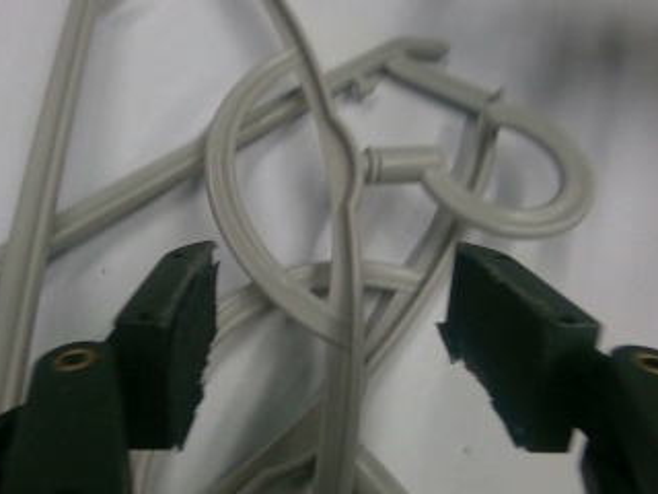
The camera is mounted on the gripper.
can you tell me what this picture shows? a tangle of grey plastic hanger-like pieces lies on a white surface, with two black gripper fingers reaching in from the bottom corners.
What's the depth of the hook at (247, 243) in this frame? 13.2 centimeters
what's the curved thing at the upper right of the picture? it's the looped, hook-like end of a grey plastic piece.
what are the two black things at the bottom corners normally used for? gripping and picking things up
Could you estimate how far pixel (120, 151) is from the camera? 16.6 centimeters
